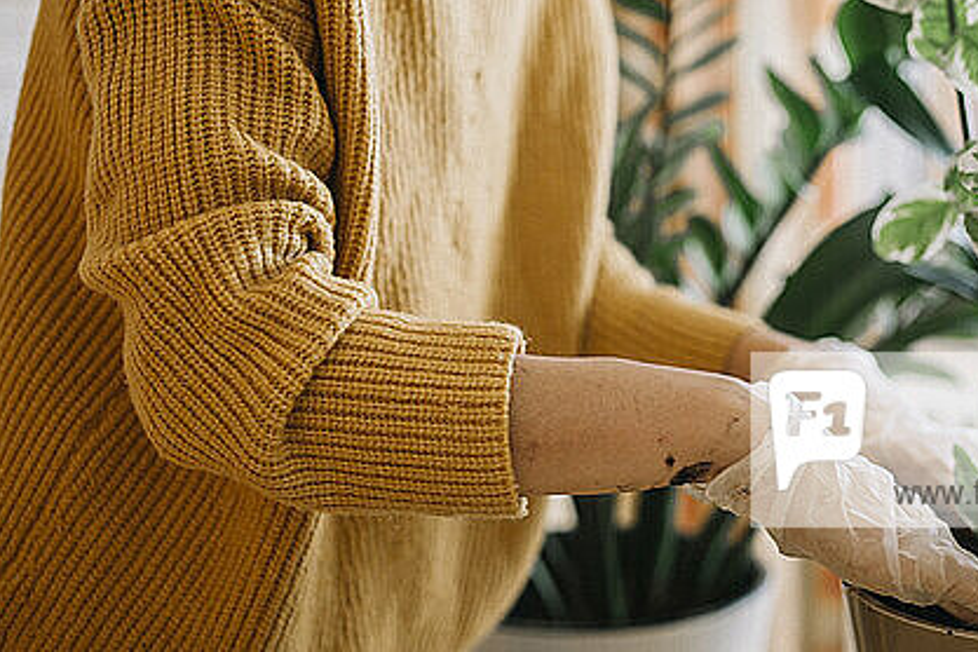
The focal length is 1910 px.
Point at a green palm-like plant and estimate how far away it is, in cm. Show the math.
Pixel: (711, 268)
Endpoints: (632, 620), (721, 10)
Span in pixels = √((721 - 632)² + (620 - 10)²) = 616 px
Actual span ≈ 58.3 cm
Distance from the camera = focal length × actual span / span in pixels = 1910 × 58.3 / 616 = 180.8 cm
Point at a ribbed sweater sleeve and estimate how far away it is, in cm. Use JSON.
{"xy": [252, 200], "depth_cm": 100.6}
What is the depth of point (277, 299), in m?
0.985
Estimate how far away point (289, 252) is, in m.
1.011
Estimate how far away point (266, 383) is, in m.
0.971
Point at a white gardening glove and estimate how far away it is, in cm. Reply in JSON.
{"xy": [936, 460], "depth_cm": 119.7}
